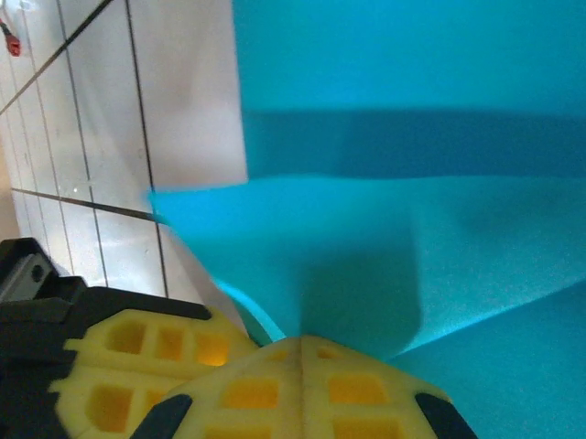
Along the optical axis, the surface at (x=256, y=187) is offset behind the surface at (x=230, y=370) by 0.023 m.
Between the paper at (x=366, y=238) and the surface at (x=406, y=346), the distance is 0.024 m.
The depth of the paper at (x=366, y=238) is 0.075 m.
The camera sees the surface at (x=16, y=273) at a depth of 0.121 m.
